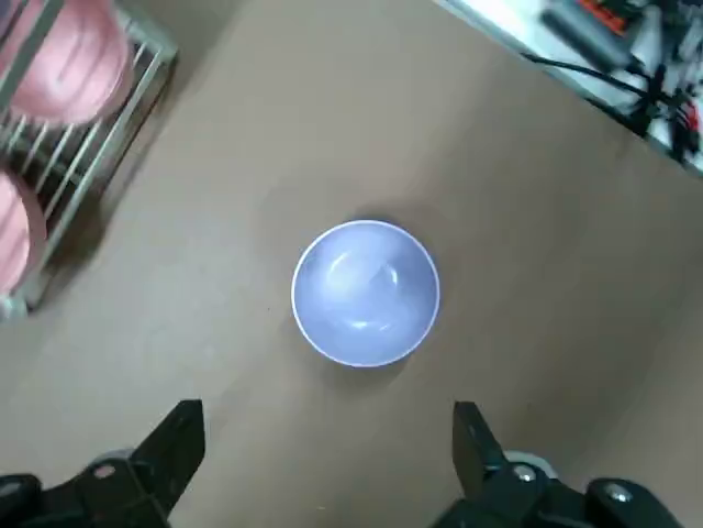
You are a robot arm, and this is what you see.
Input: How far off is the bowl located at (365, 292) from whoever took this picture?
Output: about 0.442 m
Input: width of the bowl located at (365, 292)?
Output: about 0.140 m
